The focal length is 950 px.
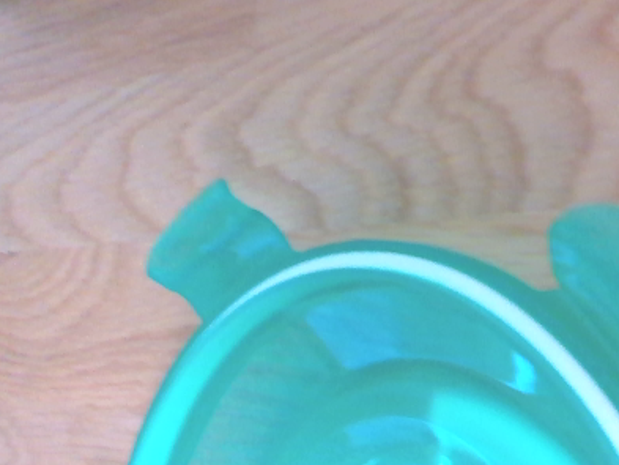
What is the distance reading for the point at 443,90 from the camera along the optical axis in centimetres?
20.7

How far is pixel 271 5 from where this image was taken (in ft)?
0.813

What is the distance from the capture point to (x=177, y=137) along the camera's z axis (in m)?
0.270

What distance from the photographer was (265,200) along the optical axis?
24.3cm
